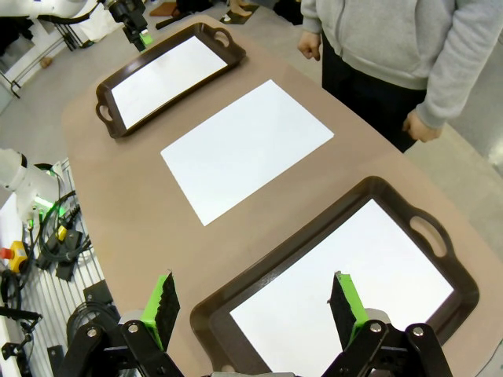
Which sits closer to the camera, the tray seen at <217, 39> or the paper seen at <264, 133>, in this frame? The closer one is the paper.
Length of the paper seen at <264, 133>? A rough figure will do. Approximately 30 cm.
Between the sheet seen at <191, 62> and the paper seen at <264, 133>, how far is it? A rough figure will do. Roughly 34 cm in a straight line.
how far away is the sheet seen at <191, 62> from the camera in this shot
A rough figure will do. Roughly 70 cm.
